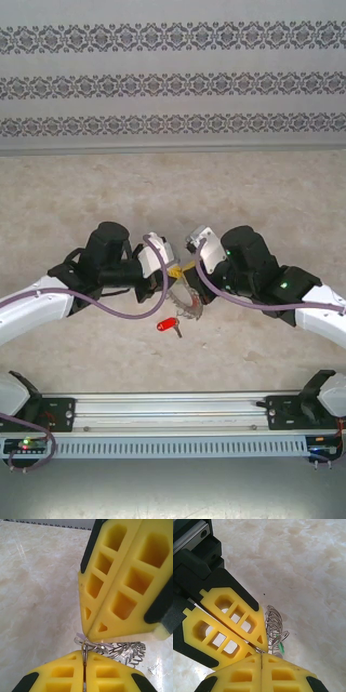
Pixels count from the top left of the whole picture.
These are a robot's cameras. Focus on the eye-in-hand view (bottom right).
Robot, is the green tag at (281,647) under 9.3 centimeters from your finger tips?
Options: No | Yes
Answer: No
